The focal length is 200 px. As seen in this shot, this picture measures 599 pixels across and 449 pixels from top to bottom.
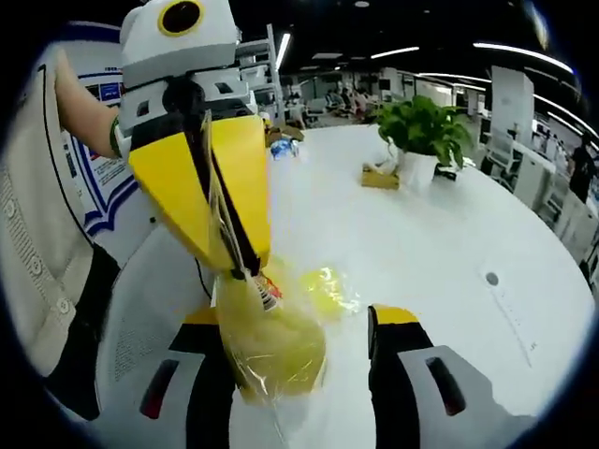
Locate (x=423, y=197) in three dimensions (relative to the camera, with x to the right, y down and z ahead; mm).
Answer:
(403, -79, 557)

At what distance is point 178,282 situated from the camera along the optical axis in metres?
0.330

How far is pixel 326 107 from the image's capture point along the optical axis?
5.043m

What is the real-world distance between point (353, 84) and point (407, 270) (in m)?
5.919

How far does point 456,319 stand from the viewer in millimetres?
239

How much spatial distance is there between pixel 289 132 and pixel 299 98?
4.622 meters

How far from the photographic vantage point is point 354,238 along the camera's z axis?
0.458 m

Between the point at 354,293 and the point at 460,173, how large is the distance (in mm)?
821

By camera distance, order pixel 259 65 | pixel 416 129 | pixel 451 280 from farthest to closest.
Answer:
pixel 259 65
pixel 416 129
pixel 451 280

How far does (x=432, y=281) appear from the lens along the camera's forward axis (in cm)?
31.9

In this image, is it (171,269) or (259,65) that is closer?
(171,269)

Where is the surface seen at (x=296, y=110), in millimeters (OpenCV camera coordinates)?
(-120, -2993, 4737)

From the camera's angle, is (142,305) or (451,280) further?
(451,280)

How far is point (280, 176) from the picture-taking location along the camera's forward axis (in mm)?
815

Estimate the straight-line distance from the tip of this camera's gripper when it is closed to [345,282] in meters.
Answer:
0.252

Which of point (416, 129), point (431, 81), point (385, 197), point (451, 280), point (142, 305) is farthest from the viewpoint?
point (431, 81)

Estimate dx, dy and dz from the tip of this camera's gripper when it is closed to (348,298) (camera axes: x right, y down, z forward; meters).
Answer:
(0.075, 0.084, 0.204)

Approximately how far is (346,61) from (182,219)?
626.0 centimetres

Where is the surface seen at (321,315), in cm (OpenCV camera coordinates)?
(3.2, 14.3, 27.6)

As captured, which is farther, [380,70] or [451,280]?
[380,70]

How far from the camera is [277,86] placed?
1.765 metres

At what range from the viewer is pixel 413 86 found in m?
3.974

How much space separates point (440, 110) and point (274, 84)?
188.5cm

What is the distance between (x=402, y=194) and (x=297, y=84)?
5692 millimetres

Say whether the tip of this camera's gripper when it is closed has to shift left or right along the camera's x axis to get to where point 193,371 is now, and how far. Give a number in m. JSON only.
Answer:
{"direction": "left", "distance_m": 0.048}

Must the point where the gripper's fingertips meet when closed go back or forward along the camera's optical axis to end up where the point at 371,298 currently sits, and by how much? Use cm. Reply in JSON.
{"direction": "forward", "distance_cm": 19.5}

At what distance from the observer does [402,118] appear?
0.496m
